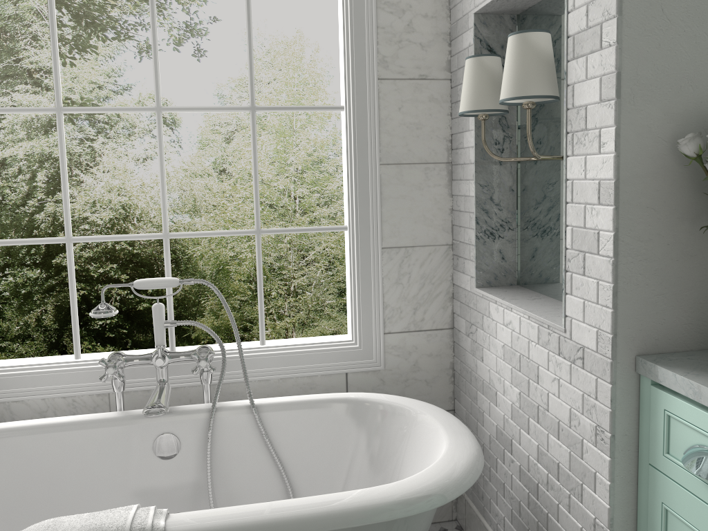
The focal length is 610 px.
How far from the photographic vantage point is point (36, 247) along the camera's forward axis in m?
7.20

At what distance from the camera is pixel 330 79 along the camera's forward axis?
25.1 ft

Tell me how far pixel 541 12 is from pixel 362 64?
0.75 m

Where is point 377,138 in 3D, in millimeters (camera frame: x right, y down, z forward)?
(103, -437, 2648)

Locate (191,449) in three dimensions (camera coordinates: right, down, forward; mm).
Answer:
(-616, 798, 2328)

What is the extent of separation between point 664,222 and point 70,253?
7.09 feet

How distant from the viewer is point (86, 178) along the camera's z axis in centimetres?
723

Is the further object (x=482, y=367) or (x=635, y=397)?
(x=482, y=367)

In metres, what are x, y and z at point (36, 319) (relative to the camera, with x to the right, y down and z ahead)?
(-3.77, 0.94, 7.28)

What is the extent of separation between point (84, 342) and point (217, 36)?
4.02 metres

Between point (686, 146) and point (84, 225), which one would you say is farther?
point (84, 225)

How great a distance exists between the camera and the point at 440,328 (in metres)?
2.79

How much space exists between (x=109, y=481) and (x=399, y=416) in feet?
3.62

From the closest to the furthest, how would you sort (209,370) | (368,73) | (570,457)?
(570,457)
(209,370)
(368,73)

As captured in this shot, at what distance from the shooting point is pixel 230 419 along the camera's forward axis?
2.36m

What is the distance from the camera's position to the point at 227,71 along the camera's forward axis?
7406mm

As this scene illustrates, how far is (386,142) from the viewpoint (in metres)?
2.66

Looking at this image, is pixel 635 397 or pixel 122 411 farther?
pixel 122 411

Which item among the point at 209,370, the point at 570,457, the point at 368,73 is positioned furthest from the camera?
the point at 368,73

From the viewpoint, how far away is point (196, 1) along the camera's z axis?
726 centimetres

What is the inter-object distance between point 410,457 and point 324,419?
38 cm

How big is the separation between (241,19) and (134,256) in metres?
3.15

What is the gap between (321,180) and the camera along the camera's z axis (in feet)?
25.4
